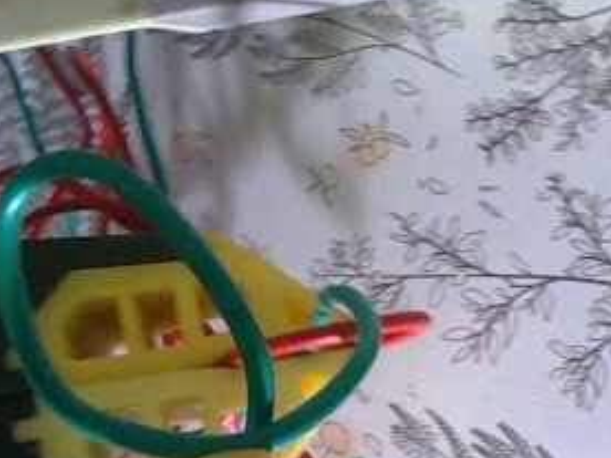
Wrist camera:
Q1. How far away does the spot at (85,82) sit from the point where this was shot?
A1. 26.2 cm

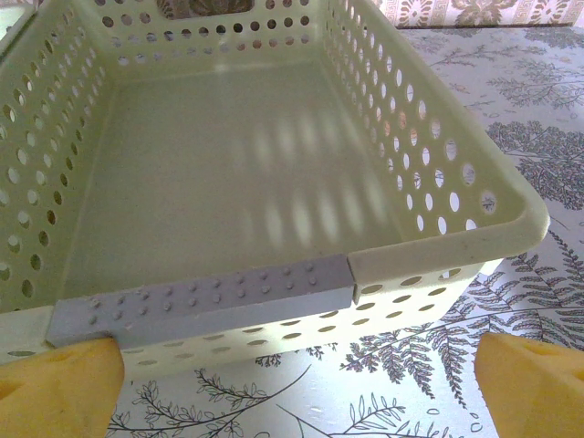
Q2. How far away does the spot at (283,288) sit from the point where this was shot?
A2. 9.7 cm

